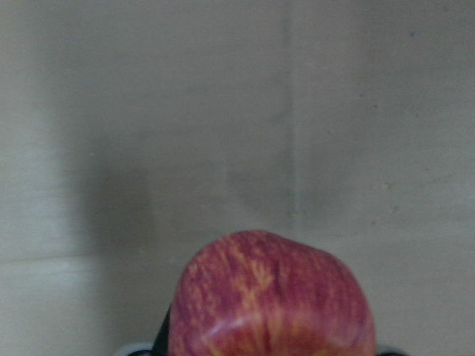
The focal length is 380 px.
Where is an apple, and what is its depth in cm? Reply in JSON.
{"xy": [271, 320], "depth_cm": 9.7}
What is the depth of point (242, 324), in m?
0.096
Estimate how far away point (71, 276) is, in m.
0.221
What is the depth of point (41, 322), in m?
0.228
